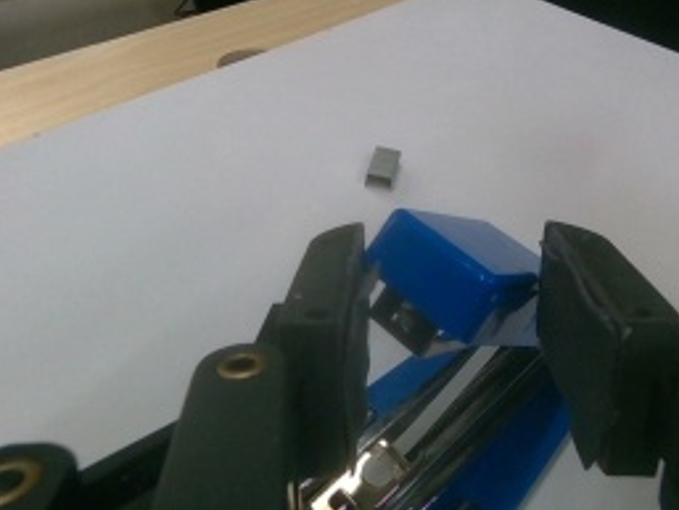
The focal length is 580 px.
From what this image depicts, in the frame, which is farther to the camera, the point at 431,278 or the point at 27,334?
the point at 27,334

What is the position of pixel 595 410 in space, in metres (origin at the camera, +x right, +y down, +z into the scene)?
(0.035, 0.021, 0.076)

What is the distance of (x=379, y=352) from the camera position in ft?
0.672

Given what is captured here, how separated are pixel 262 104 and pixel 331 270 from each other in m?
0.243

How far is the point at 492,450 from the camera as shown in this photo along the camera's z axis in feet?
0.536

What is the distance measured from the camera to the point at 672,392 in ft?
0.223

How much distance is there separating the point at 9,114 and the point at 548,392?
0.304 m

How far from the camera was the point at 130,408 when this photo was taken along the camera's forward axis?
18.4 centimetres

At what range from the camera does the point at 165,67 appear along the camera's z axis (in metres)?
0.369

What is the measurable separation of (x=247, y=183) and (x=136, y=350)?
9.5 centimetres

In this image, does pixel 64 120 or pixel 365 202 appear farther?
pixel 64 120

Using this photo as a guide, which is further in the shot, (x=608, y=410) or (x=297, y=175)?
(x=297, y=175)

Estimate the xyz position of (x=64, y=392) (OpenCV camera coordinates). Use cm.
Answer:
(-8.4, 4.2, 18.7)

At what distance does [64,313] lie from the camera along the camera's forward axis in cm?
20.8

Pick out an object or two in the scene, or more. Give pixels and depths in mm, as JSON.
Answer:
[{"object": "opened blue metal stapler", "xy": [453, 268], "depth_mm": 94}, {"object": "small grey staple block", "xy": [384, 165], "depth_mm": 270}]

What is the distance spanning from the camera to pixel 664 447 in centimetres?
7.1

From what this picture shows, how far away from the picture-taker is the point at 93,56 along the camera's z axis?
0.371 m
